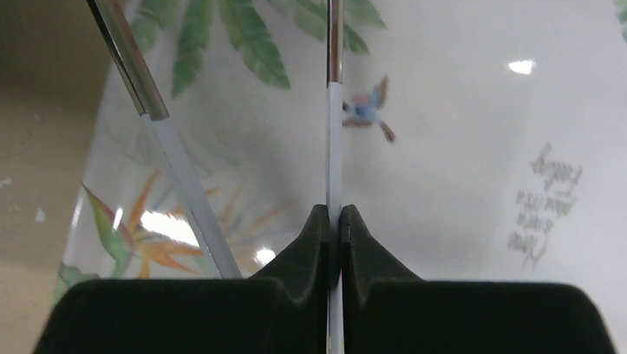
point [591, 270] vs point [389, 297] nearer camera: point [389, 297]
measured depth of point [399, 72] (centimetres): 17.3
depth to point [312, 87] (centimetres): 17.5
distance camera to point [466, 124] (centimetres): 17.8
point [527, 155] camera range (centimetres): 18.1
point [508, 222] z distance from camera (centimetres): 18.7
